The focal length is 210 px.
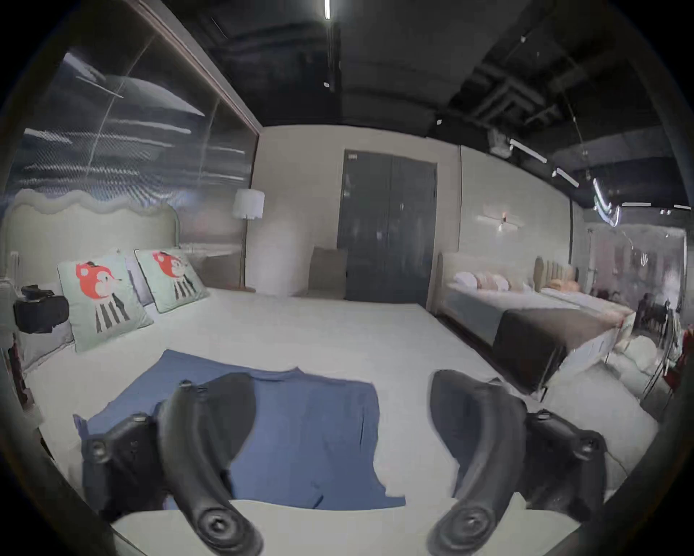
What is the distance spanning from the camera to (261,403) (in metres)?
0.397

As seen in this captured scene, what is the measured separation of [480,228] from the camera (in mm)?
2872

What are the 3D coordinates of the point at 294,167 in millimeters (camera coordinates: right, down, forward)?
(-771, -1654, 2692)

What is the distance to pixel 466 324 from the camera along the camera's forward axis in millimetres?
2077

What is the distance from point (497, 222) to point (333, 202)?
2799 millimetres

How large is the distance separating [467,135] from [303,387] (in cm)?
419.8

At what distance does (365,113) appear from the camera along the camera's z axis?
89.93 inches

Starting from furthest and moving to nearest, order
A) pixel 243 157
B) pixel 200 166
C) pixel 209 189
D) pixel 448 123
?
pixel 448 123 → pixel 243 157 → pixel 209 189 → pixel 200 166

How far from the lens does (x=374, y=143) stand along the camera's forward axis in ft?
8.760

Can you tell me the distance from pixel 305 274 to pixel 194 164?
2.020 metres

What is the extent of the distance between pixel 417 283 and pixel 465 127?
300.8 cm

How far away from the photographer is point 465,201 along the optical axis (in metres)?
2.805

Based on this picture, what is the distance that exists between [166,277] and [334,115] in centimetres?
319.3

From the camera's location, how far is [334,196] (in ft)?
9.144

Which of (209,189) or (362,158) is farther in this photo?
(362,158)

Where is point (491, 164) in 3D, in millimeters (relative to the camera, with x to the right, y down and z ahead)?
(2572, -2044, 2705)

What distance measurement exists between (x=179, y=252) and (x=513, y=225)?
15.052ft

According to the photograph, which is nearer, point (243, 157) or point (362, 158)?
point (243, 157)

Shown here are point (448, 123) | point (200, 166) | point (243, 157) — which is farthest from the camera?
point (448, 123)

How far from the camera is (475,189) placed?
2776 millimetres

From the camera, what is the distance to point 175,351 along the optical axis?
0.501 meters

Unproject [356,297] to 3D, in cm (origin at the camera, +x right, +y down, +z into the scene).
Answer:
(14.8, 26.3, 302.8)
